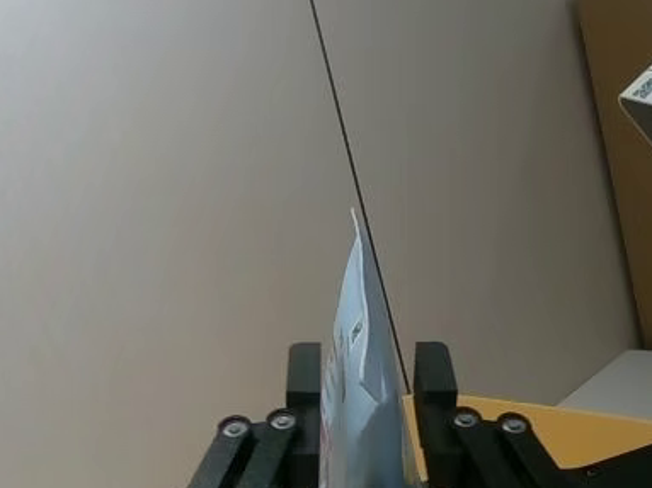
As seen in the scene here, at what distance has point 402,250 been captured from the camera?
2.240 feet

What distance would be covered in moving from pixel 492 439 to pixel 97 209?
0.405 meters

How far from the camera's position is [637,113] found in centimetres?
17.0

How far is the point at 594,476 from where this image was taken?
0.209 metres

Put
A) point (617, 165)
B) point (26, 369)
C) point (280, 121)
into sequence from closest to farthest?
1. point (26, 369)
2. point (280, 121)
3. point (617, 165)

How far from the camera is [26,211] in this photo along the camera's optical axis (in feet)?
1.527

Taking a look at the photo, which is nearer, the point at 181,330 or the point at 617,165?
the point at 181,330

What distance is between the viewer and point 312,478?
0.161 meters

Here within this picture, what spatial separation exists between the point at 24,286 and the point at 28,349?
0.141 feet

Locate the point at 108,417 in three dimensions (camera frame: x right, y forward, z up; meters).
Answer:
(-0.159, 0.493, -0.127)

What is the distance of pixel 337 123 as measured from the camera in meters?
0.640

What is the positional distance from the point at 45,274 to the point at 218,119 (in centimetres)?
18.7

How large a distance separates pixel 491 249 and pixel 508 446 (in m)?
0.634

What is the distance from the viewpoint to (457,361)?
28.55 inches

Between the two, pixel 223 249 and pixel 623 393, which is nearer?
pixel 223 249

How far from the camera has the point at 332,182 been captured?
2.075 feet

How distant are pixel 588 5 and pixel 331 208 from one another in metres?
0.510

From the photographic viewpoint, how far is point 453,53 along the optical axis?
0.744 m

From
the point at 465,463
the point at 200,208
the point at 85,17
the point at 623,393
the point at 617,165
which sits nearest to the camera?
the point at 465,463

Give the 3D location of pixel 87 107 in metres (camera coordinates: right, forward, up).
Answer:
(-0.174, 0.494, 0.100)

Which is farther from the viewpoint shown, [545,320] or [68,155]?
[545,320]

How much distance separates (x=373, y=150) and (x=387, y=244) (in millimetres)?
94

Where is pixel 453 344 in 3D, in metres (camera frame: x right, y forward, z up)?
(0.138, 0.723, -0.109)
